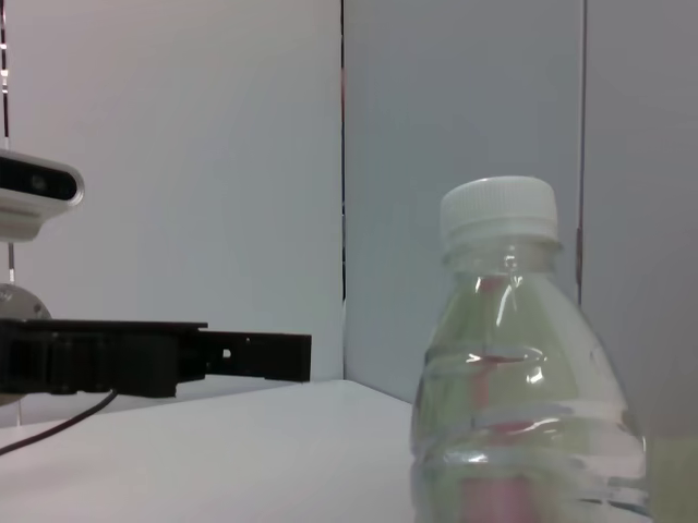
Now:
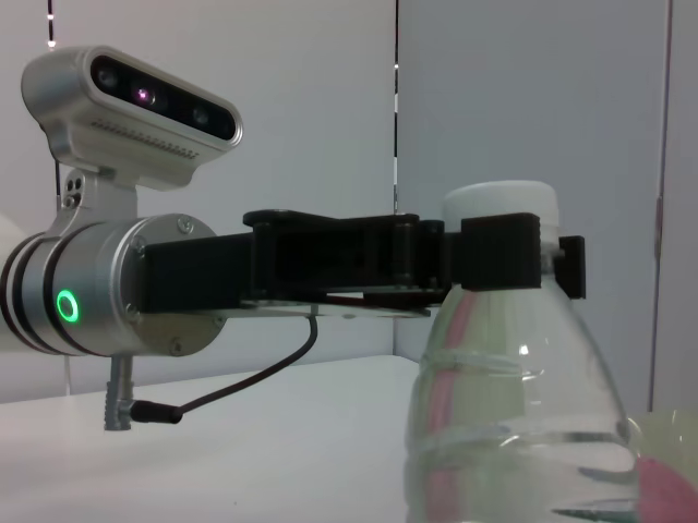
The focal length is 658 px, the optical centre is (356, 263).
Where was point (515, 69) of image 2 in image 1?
[450, 108]
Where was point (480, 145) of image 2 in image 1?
[421, 178]
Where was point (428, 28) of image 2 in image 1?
[371, 68]
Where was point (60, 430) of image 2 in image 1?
[10, 461]
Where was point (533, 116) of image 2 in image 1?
[468, 151]
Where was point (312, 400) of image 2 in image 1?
[262, 425]
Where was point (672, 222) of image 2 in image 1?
[591, 250]
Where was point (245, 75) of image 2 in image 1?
[196, 111]
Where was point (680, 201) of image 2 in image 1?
[597, 231]
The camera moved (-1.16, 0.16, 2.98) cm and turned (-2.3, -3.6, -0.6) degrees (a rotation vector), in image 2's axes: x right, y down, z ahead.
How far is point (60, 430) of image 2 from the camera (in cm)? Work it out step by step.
Match in image 1: (10, 461)
Lens distortion: small
Corrected for the turn = (10, 461) rotated by (2.3, 3.6, 0.6) degrees = (63, 424)
Disparity in y = 424 − 430 = -6 px, too small to triangulate
Depth ≈ 59.9 cm
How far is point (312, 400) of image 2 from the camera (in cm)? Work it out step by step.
Match in image 1: (262, 425)
Lens distortion: small
Corrected for the turn = (262, 425) rotated by (2.3, 3.6, 0.6) degrees = (303, 395)
Disparity in x = 303 − 312 = -9 px, too small to triangulate
Depth ≈ 68.9 cm
